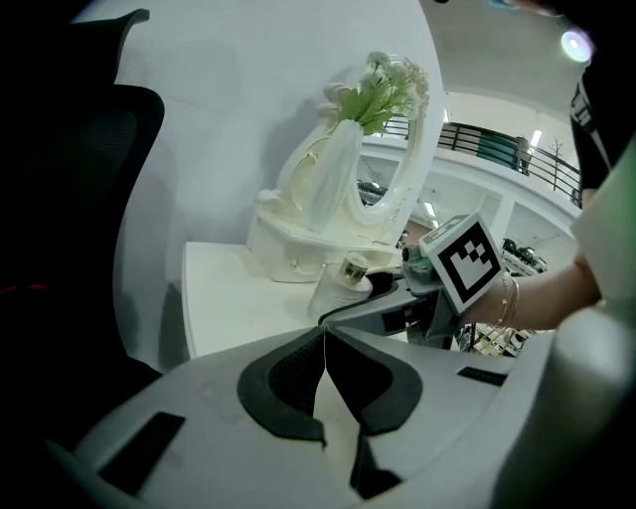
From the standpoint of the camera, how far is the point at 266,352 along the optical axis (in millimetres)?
64

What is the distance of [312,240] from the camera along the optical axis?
222 mm

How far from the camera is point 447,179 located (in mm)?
2182

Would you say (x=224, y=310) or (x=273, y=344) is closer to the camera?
(x=273, y=344)

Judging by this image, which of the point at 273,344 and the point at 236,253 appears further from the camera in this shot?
the point at 236,253

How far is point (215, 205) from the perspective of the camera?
10.99 inches

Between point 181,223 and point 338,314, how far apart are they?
1.150ft

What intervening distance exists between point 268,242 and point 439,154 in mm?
3398

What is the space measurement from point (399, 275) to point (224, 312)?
21.7 centimetres

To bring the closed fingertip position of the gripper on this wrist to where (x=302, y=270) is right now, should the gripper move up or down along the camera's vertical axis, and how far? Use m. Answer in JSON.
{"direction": "up", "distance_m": 0.024}

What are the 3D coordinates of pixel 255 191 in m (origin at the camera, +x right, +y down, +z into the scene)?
(-0.150, -0.146, 0.320)

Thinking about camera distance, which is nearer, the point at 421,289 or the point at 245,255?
the point at 421,289

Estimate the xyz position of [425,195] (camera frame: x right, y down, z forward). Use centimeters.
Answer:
(285.8, -158.5, 342.7)

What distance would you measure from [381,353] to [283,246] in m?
0.186

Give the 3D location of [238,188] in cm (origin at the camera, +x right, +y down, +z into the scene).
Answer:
(-18.0, -14.6, 29.5)

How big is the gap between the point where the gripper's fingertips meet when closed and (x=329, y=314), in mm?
35

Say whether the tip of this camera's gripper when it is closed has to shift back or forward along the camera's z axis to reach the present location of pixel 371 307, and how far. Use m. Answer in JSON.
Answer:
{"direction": "forward", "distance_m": 0.020}

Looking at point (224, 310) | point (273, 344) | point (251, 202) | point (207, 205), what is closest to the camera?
point (273, 344)

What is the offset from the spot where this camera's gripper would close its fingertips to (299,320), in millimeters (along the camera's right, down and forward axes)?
(-35, 33, 74)

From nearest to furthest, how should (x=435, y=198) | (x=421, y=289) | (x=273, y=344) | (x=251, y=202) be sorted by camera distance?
(x=273, y=344) → (x=421, y=289) → (x=251, y=202) → (x=435, y=198)

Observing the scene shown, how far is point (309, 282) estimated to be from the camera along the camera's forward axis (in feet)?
0.908

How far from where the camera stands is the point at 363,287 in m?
0.172

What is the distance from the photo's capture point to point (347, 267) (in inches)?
6.76

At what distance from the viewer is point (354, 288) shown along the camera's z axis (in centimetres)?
16.8

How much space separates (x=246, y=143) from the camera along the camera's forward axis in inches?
10.16

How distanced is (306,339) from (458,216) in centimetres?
18.1

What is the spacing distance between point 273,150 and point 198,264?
287mm
